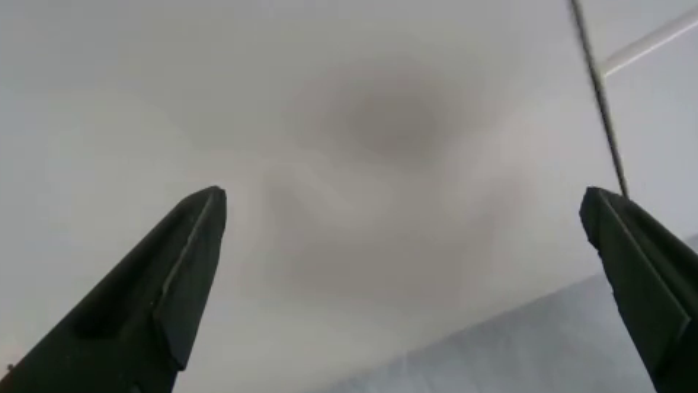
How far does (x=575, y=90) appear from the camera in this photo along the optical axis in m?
0.190

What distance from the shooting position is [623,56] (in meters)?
0.179

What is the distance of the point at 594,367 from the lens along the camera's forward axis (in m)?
0.625

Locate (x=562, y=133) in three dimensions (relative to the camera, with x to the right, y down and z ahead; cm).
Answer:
(9.8, -2.9, 21.4)

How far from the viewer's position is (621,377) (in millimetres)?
602

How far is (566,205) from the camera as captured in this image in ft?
0.955

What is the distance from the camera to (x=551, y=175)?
0.246 meters

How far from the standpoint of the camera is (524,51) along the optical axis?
0.545 feet

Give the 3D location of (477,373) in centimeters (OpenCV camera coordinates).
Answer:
(19.8, 27.0, 71.0)

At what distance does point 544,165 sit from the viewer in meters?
0.235

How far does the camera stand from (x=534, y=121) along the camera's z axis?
0.201 metres
